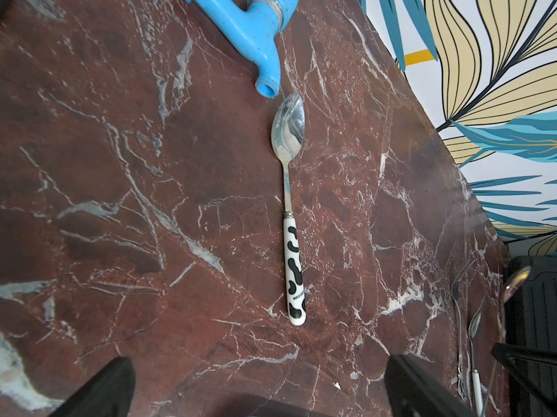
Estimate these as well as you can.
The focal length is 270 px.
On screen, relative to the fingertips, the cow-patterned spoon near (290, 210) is higher.
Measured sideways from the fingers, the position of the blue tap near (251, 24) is 0.6 cm left.
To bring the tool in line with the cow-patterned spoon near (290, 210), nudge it right.
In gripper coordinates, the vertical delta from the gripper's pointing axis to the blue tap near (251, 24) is 11.8 cm up.
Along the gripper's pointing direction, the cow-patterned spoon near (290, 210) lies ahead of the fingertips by 14.6 cm.
